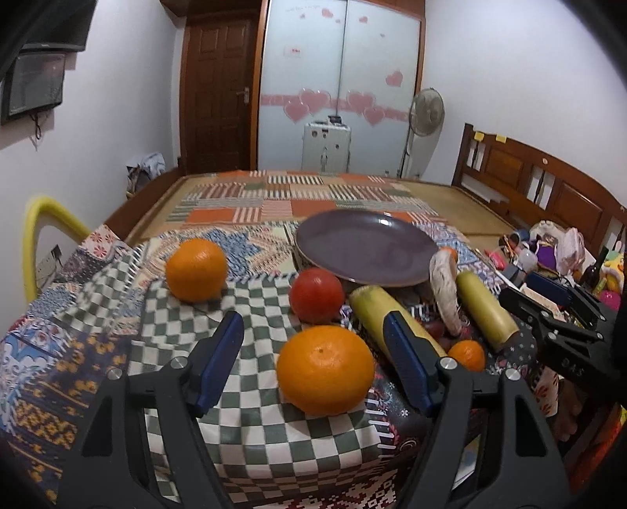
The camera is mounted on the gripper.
Would a depth camera at this viewpoint give the peeled pomelo segment a greater depth reading than the large orange located at <325, 370>?
yes
Pulling a string tight with the peeled pomelo segment as the anchor and the large orange located at <325, 370> as the far end, which way does it stretch in the image, right or left?
left
Which would a vertical shutter slit moving right-to-left across the frame expose last, the peeled pomelo segment or the red tomato located at <316, 296>?
the red tomato
With a depth crop keeping only points closer than some threshold, which of the large orange located at <325, 370> or the red tomato located at <316, 296> could be kept while the other is removed?
the large orange
If y increases upward from the bottom of the image, is the y of the large orange located at <325, 370> minus the y of the peeled pomelo segment positive or negative?
negative
